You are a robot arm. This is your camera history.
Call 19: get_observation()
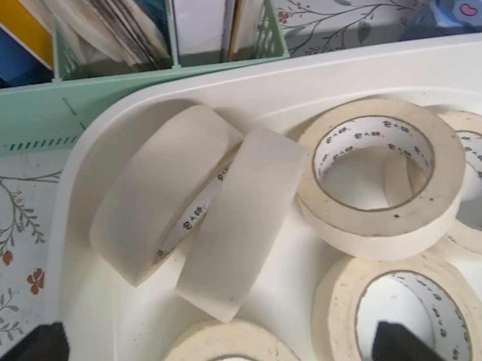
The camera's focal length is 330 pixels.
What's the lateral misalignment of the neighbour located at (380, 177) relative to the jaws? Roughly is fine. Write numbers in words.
one hundred forty-nine millimetres to the right
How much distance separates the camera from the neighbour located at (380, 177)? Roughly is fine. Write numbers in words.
two hundred ninety-six millimetres
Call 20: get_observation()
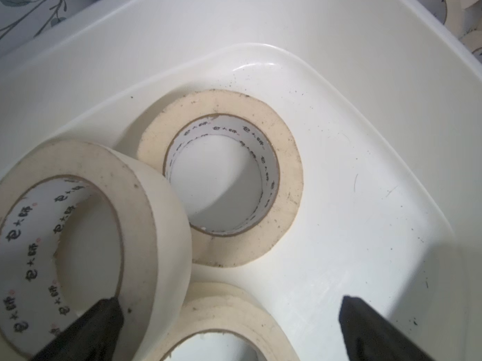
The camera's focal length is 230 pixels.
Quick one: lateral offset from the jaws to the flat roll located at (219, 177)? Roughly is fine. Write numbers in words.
seven millimetres to the left
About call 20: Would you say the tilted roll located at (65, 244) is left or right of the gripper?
left
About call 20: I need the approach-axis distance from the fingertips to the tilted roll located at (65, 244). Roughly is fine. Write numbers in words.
sixty-one millimetres
